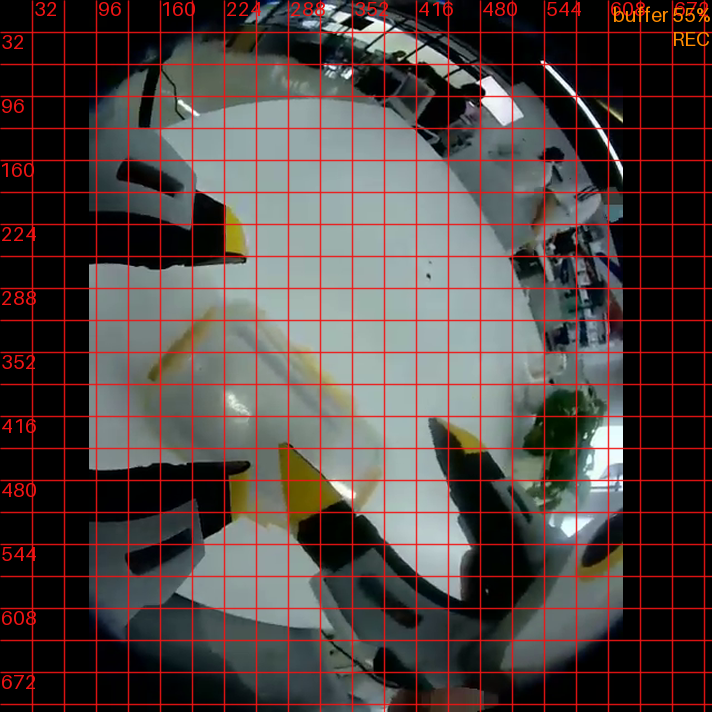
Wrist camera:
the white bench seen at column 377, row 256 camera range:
30.9 cm
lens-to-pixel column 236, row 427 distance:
19.1 cm
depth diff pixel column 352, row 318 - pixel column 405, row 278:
-6.2 cm
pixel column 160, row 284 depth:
15.6 cm
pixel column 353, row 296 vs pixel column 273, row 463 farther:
pixel column 353, row 296
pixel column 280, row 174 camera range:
23.3 cm
